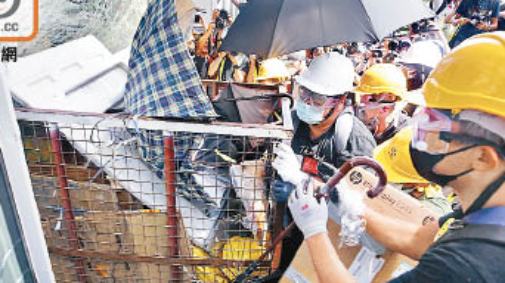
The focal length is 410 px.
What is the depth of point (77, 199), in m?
1.233
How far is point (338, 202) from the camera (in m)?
1.089
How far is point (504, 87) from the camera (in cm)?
73.6
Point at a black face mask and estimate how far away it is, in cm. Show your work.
Position in the image: (431, 161)
Opposite edges: (411, 159), (471, 170)
Size in the image = sqrt((471 - 411)^2 + (170 - 159)^2) = 61 px
Actual size: about 13.1 cm
Distance from the camera = focal length * actual size / size in the image = 410 * 13.1 / 61 = 88.0 cm
